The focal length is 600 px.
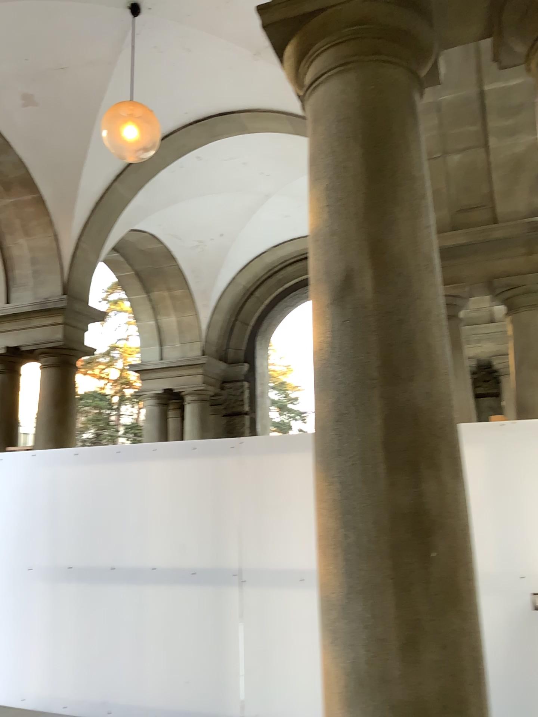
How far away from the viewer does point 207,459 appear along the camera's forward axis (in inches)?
187

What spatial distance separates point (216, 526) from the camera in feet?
15.1

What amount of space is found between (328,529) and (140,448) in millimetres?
3693

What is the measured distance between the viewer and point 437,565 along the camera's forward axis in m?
1.40

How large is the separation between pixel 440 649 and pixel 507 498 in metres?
2.86

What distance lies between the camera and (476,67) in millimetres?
4293

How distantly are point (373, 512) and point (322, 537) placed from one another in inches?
7.0

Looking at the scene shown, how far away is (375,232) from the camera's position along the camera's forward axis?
160 cm

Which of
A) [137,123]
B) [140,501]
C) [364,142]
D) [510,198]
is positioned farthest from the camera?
[140,501]

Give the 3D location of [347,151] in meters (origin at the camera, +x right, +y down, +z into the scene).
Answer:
(0.22, -0.56, 1.68)

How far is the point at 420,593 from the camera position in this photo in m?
1.38

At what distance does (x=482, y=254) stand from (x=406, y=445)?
3.34 metres

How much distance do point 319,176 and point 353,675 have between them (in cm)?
132

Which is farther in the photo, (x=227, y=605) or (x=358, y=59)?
(x=227, y=605)

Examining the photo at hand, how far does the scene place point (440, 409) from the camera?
1524 millimetres

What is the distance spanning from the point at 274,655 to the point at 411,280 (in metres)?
3.57

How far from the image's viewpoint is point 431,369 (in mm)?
1538

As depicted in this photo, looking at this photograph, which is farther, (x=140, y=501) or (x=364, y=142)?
(x=140, y=501)

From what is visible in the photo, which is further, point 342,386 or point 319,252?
point 319,252

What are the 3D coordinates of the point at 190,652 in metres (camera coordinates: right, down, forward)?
(-0.58, 2.26, 4.46)

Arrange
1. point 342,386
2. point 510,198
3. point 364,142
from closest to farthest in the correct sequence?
point 342,386
point 364,142
point 510,198

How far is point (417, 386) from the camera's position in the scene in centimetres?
151

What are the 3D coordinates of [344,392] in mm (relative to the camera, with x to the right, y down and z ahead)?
(200, 108, 1551)
